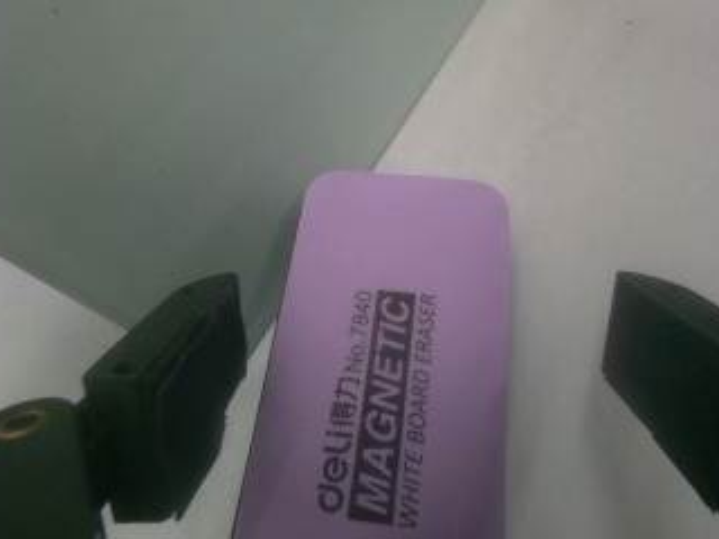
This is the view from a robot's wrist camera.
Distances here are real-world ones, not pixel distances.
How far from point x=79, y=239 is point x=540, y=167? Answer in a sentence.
Between point x=540, y=167 and point x=79, y=239, the distance is 5.2 inches.
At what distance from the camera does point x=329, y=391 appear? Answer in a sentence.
Point x=329, y=391 sits 4.0 inches from the camera.
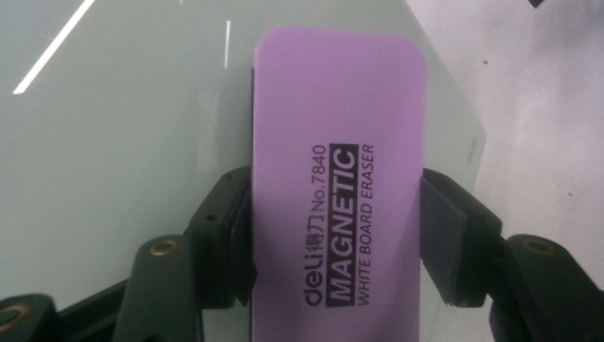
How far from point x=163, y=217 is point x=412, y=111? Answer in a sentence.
Between point x=412, y=111 and point x=163, y=217, the distance is 3.6 inches.
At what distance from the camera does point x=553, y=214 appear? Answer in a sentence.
Point x=553, y=214 sits 7.5 inches from the camera.
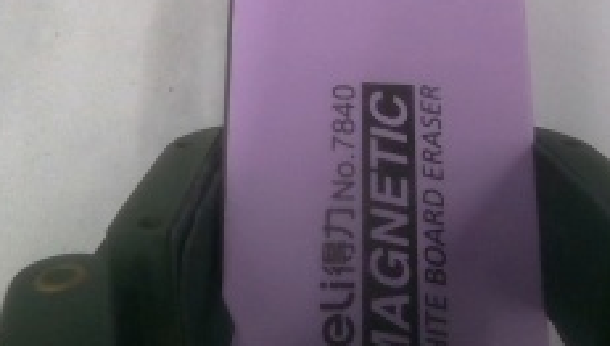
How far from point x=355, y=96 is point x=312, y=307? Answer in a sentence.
Between point x=312, y=307 and point x=355, y=96, the distance is 1.1 inches.
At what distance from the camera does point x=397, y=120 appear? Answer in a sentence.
Point x=397, y=120 sits 3.1 inches from the camera.
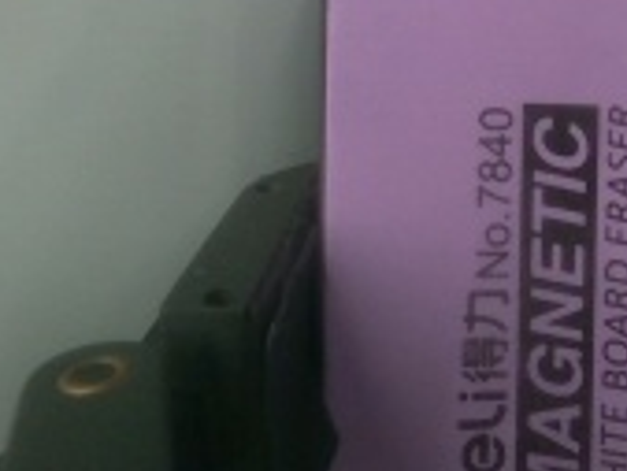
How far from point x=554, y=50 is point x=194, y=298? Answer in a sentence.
Between point x=194, y=298 and point x=554, y=50, the distance is 1.7 inches.
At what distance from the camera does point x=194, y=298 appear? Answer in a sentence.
Point x=194, y=298 sits 2.8 inches from the camera.
